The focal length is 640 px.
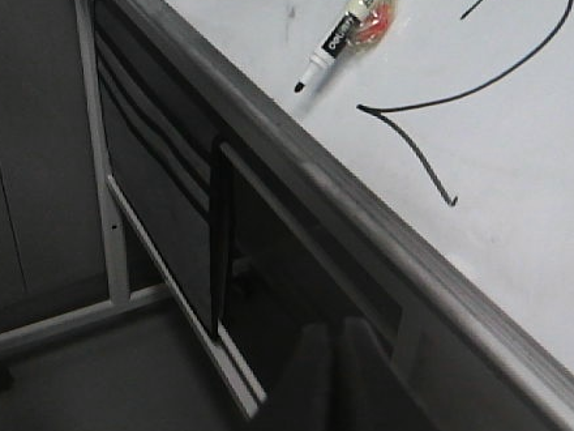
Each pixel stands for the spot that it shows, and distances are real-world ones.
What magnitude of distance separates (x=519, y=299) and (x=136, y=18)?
1.563ft

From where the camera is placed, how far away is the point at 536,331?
0.900ft

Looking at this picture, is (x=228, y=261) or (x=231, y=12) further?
(x=228, y=261)

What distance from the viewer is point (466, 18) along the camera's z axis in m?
0.36

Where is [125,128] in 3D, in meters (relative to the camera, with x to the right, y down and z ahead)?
(-0.224, -0.122, 0.914)

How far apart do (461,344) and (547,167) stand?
9.3cm

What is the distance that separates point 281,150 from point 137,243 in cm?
95.4

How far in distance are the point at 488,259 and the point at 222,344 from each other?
551mm

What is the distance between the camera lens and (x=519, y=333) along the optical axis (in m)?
0.28

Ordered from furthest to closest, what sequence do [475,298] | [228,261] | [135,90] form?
[135,90]
[228,261]
[475,298]

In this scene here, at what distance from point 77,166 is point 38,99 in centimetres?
14.6

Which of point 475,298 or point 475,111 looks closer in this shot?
point 475,298

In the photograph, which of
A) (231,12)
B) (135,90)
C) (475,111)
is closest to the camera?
(475,111)

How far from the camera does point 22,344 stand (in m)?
1.34

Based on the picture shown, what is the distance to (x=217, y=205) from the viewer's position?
67.3cm

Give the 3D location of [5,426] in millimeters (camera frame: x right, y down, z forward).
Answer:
(-510, 384, 1237)

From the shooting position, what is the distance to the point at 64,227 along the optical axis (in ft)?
4.02

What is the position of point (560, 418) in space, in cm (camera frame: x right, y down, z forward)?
(10.9, 8.1, 25.1)

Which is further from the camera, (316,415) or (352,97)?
(352,97)

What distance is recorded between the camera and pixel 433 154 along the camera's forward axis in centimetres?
34.1

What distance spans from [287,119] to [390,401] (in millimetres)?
350

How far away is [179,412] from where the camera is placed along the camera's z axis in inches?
49.91

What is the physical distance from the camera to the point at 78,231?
4.078 feet
